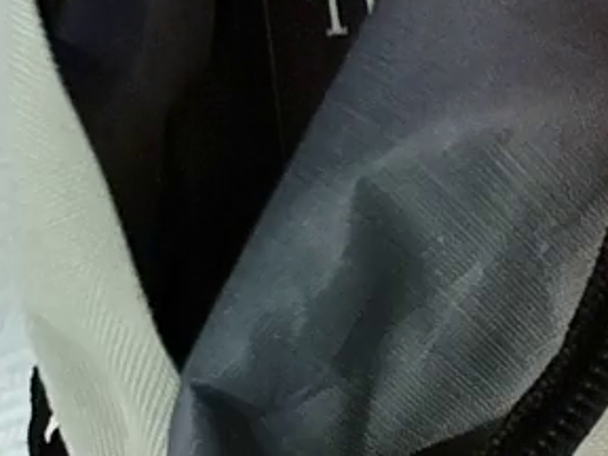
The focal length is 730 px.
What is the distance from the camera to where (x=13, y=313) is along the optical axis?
0.691 feet

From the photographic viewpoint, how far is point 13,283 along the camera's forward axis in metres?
0.21

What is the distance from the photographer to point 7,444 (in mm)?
208

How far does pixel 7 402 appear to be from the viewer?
20.9 cm
